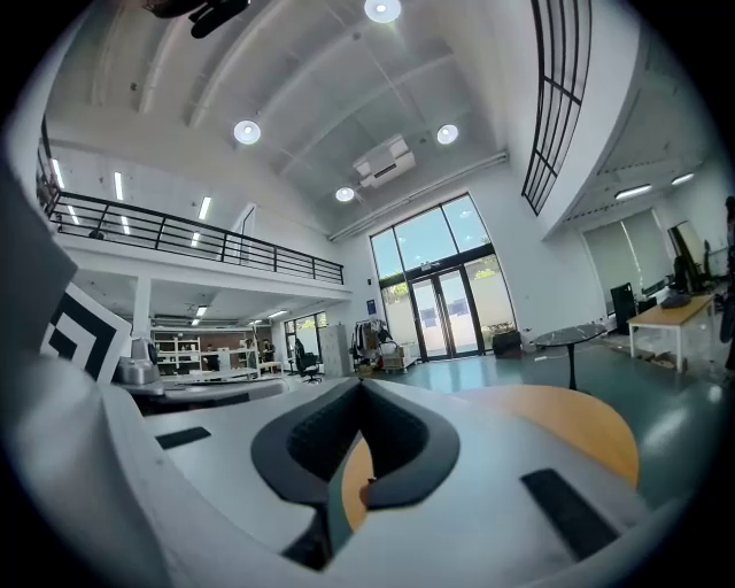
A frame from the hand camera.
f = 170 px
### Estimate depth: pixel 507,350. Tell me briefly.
From where the picture was taken, pixel 507,350 is about 2.83m away.

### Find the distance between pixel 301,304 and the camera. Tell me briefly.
Pixel 301,304 lies at roughly 5.72m from the camera.

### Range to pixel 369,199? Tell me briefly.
From where the picture was taken, pixel 369,199 is about 4.94m away.

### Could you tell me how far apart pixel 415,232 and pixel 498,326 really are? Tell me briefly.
Pixel 415,232 and pixel 498,326 sit about 3.23m from each other.

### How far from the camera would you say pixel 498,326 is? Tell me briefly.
Pixel 498,326 is at a depth of 3.32m.

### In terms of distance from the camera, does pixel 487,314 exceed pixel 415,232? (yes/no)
no

